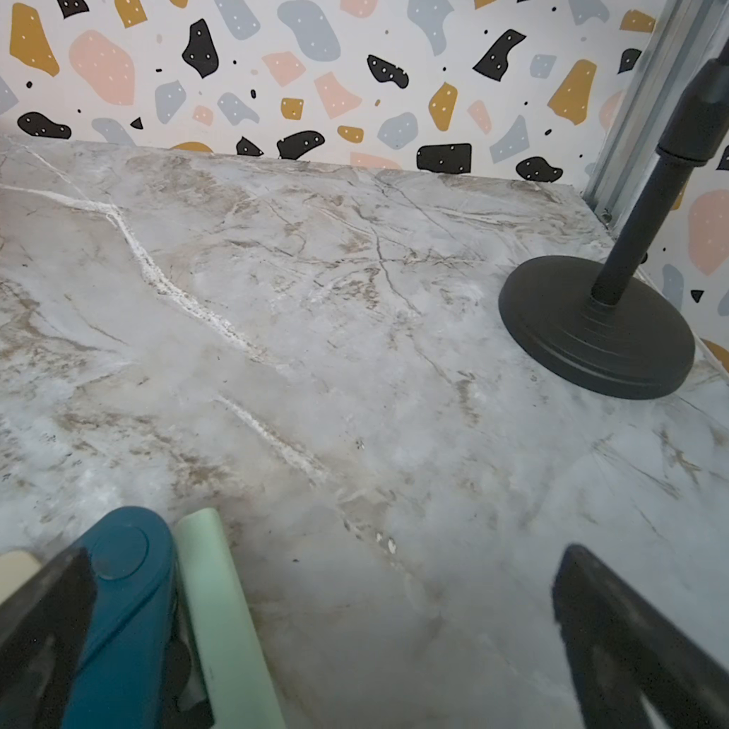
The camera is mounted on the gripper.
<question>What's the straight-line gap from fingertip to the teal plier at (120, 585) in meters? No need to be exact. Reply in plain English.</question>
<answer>The Euclidean distance from the gripper fingertips to the teal plier at (120, 585) is 0.08 m.</answer>
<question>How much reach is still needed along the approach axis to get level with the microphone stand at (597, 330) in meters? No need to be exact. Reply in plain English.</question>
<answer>Along where the gripper points, the separation between its tips and the microphone stand at (597, 330) is 0.18 m.</answer>
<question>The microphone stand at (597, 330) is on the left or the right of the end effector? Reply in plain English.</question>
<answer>In the photo, the microphone stand at (597, 330) is found to the right of the gripper.</answer>
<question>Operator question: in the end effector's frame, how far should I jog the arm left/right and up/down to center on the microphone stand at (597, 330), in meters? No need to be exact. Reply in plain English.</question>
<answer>The alignment correction needed for the microphone stand at (597, 330) in the gripper frame is 0.16 m right and 0.05 m down.</answer>
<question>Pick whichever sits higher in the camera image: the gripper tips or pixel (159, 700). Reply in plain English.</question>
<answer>The gripper tips are higher in the camera image.</answer>
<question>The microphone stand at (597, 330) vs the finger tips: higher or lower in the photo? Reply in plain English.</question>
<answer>In the photo, the microphone stand at (597, 330) appears higher than the finger tips.</answer>
